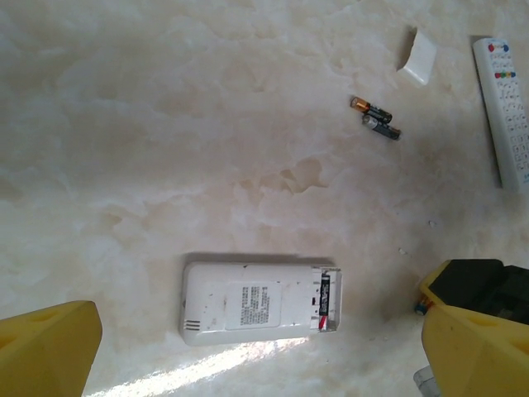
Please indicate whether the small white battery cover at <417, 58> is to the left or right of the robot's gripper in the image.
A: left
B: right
B
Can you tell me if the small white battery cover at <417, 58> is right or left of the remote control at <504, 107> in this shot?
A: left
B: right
A
